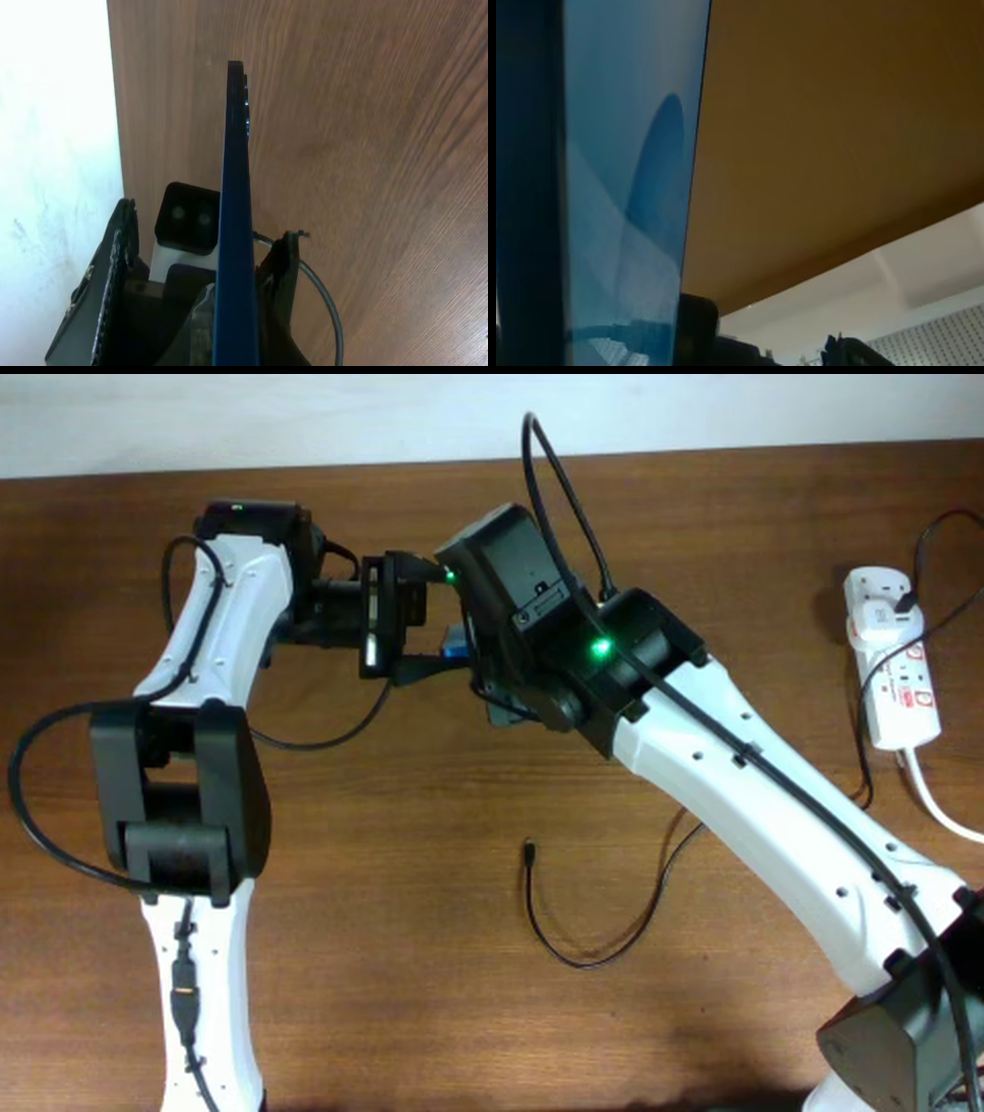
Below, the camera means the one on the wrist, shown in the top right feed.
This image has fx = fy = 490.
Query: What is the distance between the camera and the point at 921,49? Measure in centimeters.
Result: Estimated at 87.8 centimeters.
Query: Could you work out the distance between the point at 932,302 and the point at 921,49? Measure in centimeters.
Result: Best guess: 265.9 centimeters.
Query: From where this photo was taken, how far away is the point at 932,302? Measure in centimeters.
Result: It's 319.1 centimeters away.
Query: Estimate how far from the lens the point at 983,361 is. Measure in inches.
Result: Roughly 116.0 inches from the viewpoint.
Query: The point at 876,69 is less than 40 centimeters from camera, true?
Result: No
